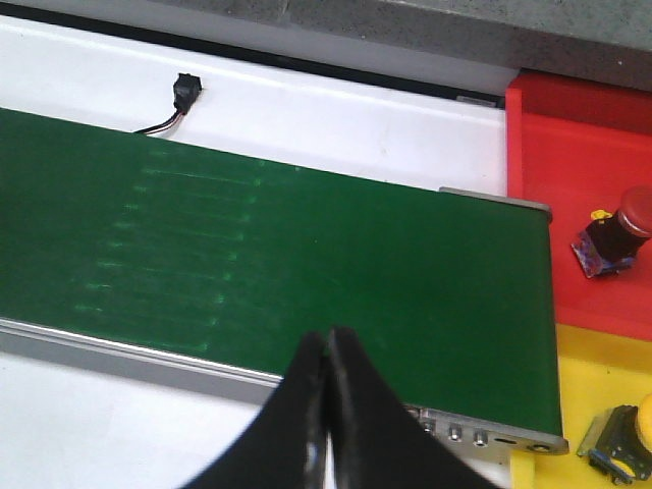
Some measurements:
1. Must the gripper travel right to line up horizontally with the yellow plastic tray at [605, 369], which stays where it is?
Yes
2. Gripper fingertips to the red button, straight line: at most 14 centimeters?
No
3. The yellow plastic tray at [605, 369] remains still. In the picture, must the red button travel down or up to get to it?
Down
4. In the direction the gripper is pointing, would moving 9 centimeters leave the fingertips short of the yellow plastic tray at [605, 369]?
Yes
